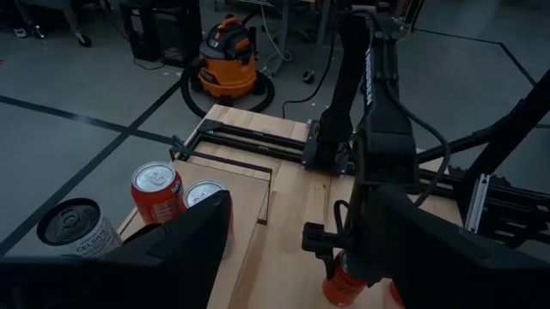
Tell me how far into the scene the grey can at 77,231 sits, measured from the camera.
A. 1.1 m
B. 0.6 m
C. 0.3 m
C. 0.3 m
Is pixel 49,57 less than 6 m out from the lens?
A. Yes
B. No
A. Yes
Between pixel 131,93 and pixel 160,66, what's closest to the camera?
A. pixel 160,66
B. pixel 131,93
B. pixel 131,93
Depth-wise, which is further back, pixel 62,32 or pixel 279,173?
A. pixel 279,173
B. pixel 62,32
B. pixel 62,32
